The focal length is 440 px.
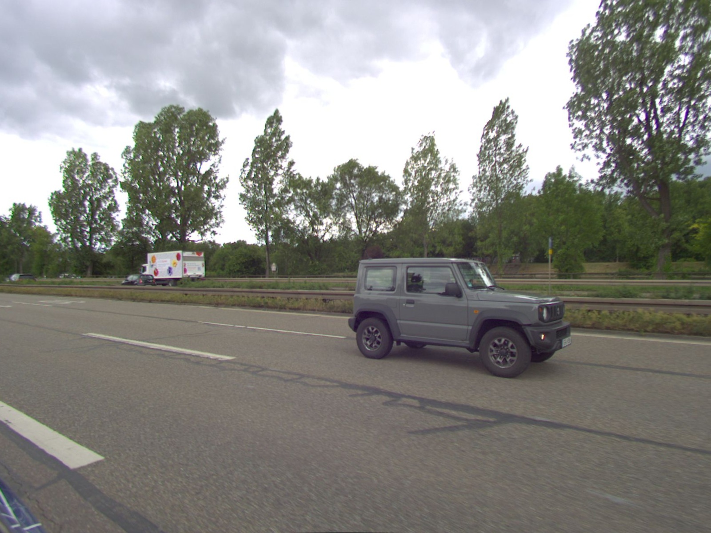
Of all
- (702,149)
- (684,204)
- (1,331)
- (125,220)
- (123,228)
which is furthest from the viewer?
(123,228)

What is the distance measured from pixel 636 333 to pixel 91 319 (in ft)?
48.9

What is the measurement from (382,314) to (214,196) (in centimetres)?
6202

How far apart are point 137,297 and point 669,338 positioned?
897 inches

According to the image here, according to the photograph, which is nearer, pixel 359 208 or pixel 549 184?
pixel 549 184

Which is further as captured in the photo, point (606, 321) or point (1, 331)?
point (1, 331)

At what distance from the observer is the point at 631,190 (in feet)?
109

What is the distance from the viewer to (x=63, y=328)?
1139 centimetres

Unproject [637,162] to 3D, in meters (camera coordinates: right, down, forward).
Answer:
(18.23, -6.51, 28.87)

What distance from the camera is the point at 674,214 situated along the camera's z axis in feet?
101

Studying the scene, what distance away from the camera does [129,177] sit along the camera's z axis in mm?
64037

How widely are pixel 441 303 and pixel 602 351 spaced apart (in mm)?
3178

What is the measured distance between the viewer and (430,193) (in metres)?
43.3

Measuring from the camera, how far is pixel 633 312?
10291 mm

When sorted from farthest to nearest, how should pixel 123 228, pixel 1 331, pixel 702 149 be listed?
pixel 123 228 > pixel 702 149 > pixel 1 331

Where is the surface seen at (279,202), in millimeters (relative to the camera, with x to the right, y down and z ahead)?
(-8405, -6833, 48894)

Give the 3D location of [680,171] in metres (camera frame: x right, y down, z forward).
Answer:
(20.79, -5.90, 28.65)

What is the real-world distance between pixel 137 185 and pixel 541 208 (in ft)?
163

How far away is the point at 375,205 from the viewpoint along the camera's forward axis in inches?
1642

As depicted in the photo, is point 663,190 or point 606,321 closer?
point 606,321

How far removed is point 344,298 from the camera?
26.3 ft

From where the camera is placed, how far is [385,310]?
290 inches

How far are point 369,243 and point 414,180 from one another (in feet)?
26.7
